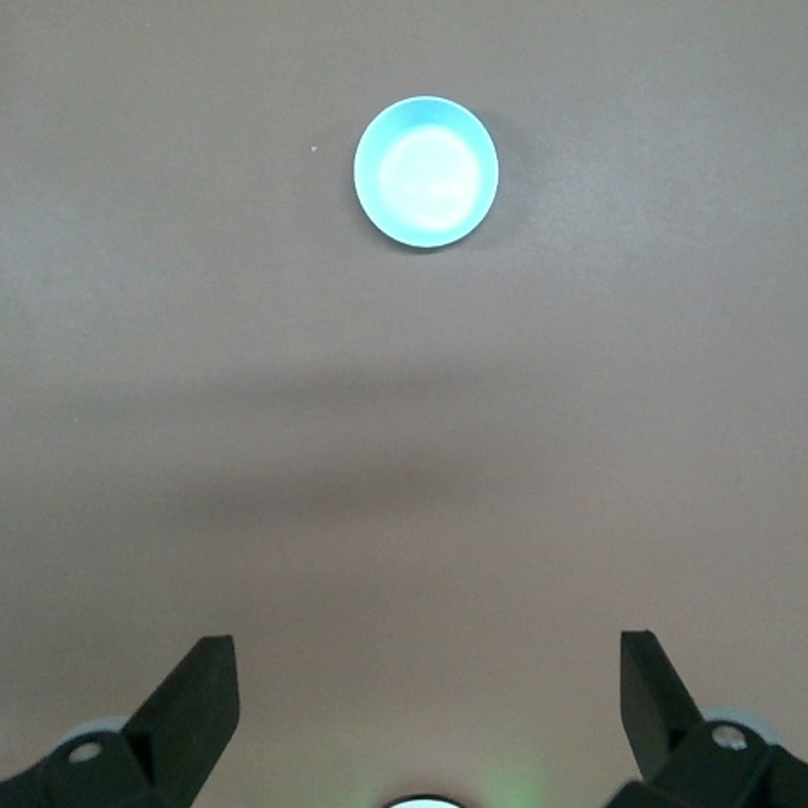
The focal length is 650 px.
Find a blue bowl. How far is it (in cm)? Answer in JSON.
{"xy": [425, 174], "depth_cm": 57.6}
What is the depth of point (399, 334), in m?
0.61
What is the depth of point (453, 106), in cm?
54.4
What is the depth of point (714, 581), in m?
0.65
